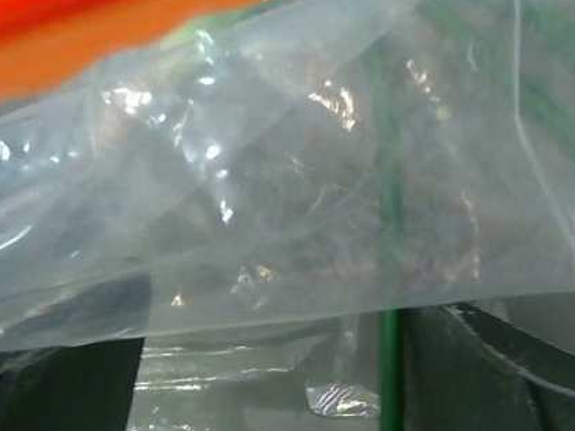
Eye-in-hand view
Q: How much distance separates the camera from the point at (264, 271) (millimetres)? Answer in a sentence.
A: The z-distance from the camera to the point at (264, 271) is 164 millimeters.
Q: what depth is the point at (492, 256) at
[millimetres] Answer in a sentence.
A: From where the picture was taken, the point at (492, 256) is about 144 millimeters away.
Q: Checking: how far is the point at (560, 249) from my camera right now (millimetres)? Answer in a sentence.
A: In this image, the depth of the point at (560, 249) is roughly 140 millimeters.
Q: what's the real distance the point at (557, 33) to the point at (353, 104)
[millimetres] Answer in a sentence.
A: The point at (557, 33) and the point at (353, 104) sit about 59 millimeters from each other.
